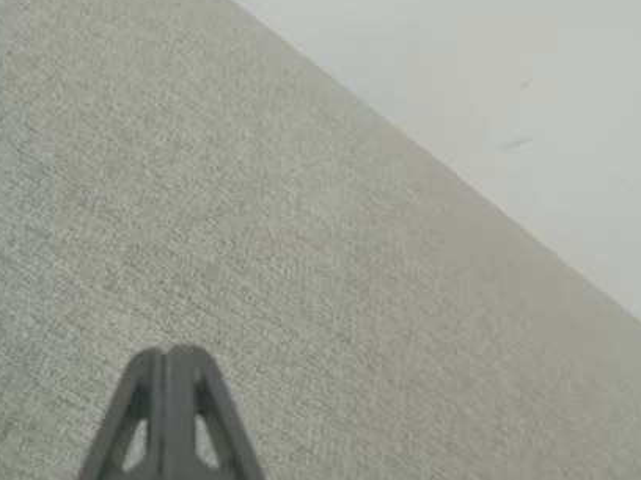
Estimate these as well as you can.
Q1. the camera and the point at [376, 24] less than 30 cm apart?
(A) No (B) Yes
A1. (A) No

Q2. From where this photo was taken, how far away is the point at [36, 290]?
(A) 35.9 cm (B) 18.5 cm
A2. (B) 18.5 cm

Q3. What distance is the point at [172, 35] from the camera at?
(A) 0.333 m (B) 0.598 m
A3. (A) 0.333 m

